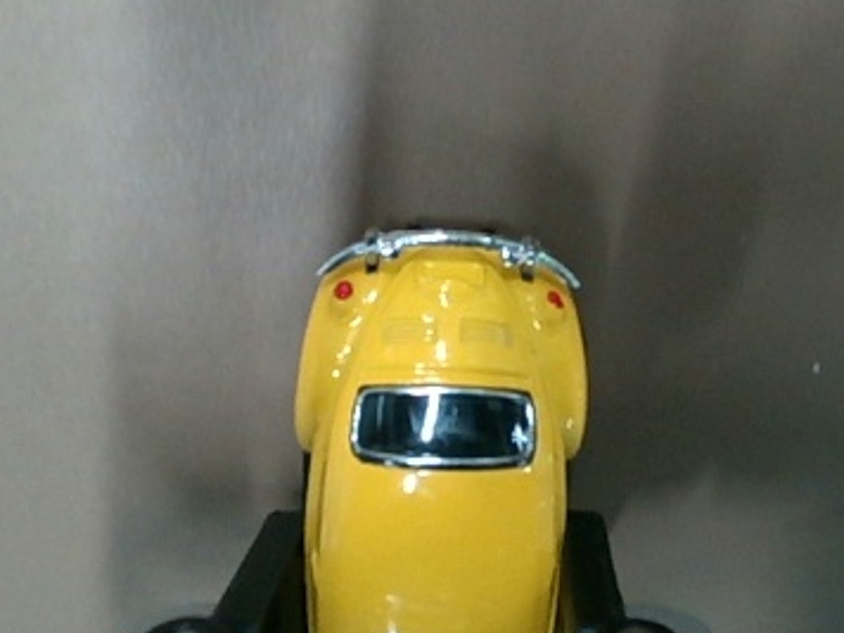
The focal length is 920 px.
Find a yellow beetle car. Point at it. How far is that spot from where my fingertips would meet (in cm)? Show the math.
Where the fingertips would meet: pixel (433, 564), depth ≈ 16.4 cm
Yellow beetle car: pixel (444, 378), depth ≈ 13.6 cm
Forward = object depth - fingertip depth = 13.6 - 16.4 = -2.8 cm
Right of the fingertips ≈ 0.3 cm
Down from the fingertips ≈ -3.8 cm
Total distance = √(forward² + right² + down²) = √((-2.8)² + 0.3² + (-3.8)²) = 4.7 cm
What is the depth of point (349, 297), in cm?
14.5
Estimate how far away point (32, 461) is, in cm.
16.2
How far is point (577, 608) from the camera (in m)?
0.13
